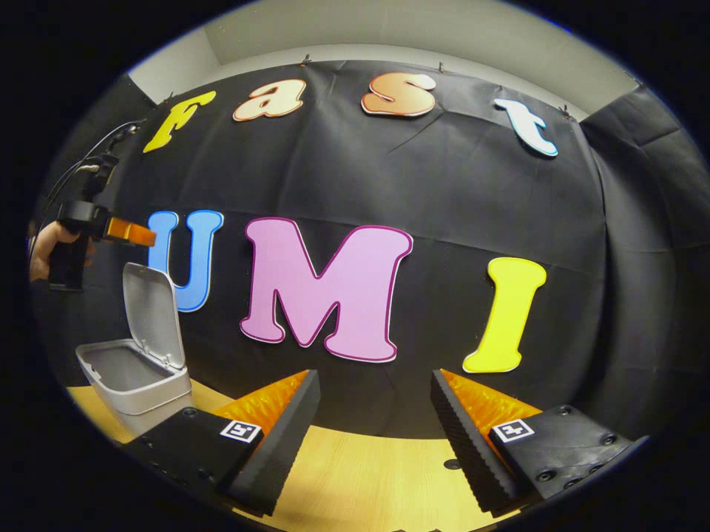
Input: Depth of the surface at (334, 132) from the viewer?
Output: That's 48.5 centimeters.
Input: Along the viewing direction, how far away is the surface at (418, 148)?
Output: 45.9 centimeters.
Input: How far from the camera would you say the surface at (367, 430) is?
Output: The surface at (367, 430) sits about 49.1 centimeters away.
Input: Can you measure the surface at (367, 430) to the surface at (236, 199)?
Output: Estimated: 74.9 centimeters.
